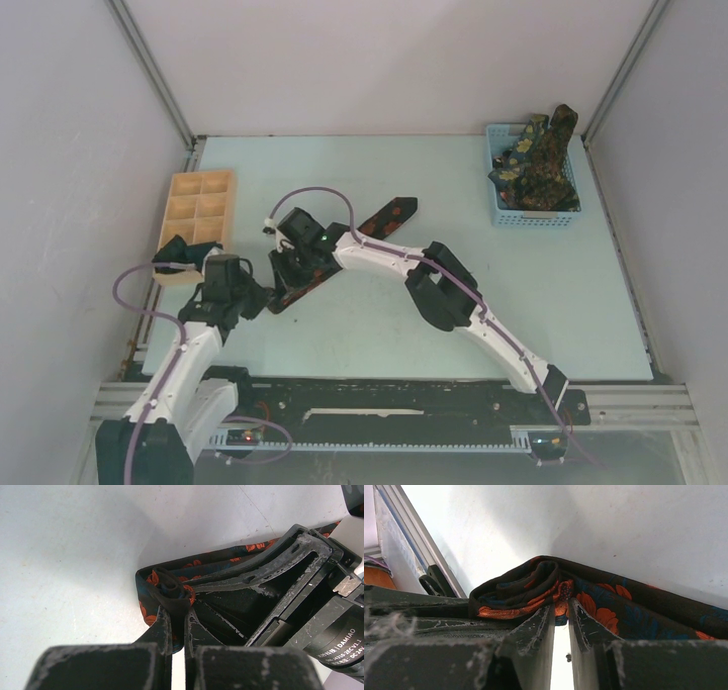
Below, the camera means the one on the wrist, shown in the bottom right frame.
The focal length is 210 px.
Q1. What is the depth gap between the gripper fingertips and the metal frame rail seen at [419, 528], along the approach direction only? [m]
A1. 0.172

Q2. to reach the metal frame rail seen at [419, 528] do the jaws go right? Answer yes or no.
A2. No.

